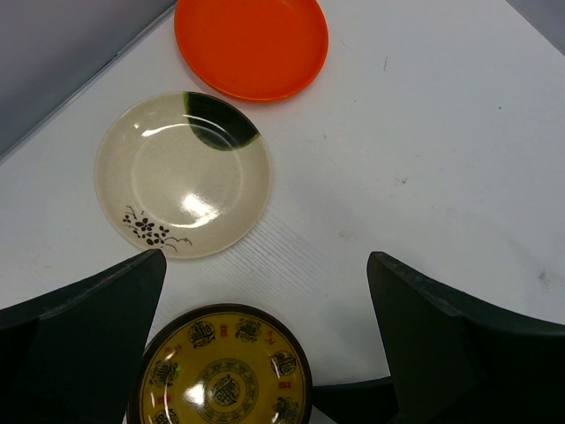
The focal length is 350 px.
Where, left or right, would the cream plate at x=184, y=174 be in a left-right mirrored copy of the picture?
=> right
If the photo were mistakenly rotated 180 degrees and then flipped top-to-bottom, which side of centre would the cream plate at x=184, y=174 be on, right or left?
=> right
